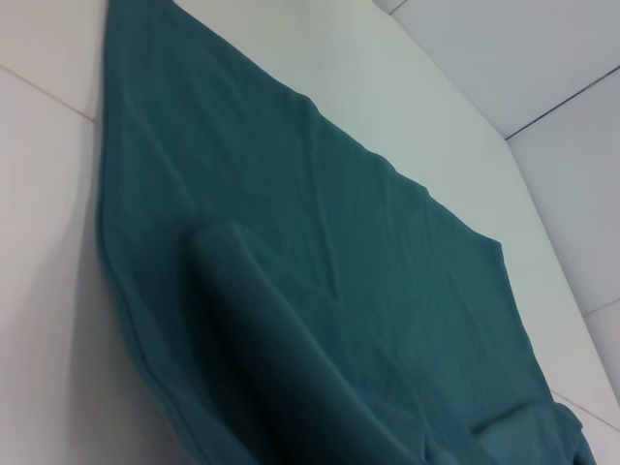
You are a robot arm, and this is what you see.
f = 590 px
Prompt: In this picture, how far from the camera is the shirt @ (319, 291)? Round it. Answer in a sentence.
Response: In this image, the depth of the shirt @ (319, 291) is roughly 38 centimeters.

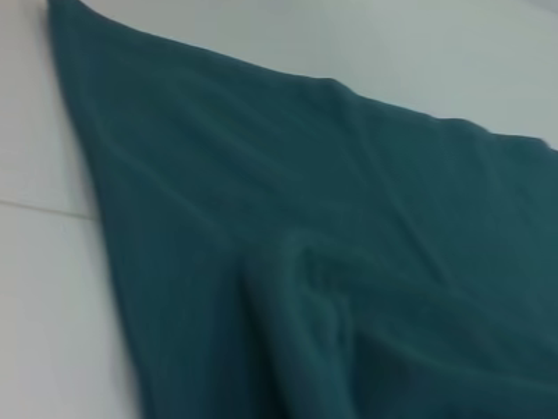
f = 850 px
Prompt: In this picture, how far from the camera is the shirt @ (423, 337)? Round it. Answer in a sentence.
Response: In this image, the depth of the shirt @ (423, 337) is roughly 37 centimeters.

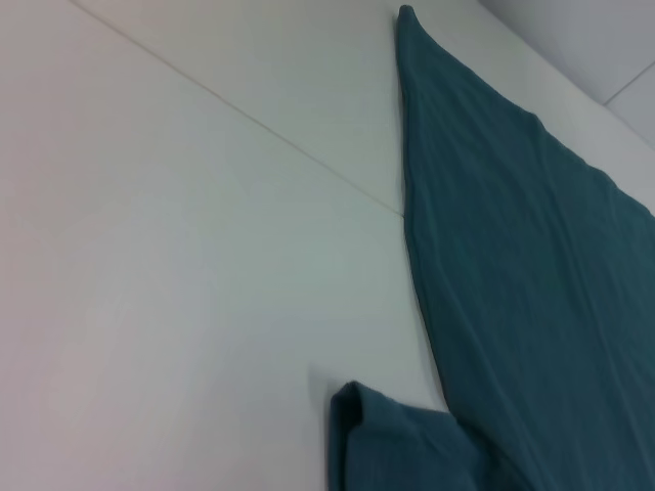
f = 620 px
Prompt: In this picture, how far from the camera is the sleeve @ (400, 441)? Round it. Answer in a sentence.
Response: In this image, the depth of the sleeve @ (400, 441) is roughly 25 centimeters.

